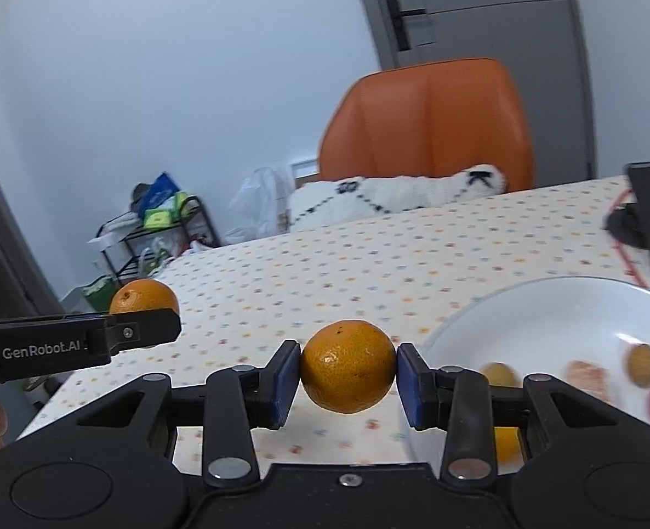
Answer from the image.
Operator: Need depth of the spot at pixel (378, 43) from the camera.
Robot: 1.46 metres
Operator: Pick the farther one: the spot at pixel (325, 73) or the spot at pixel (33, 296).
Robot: the spot at pixel (33, 296)
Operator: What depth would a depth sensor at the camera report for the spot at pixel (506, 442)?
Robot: 0.17 metres
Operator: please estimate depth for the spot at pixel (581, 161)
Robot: 1.53 metres
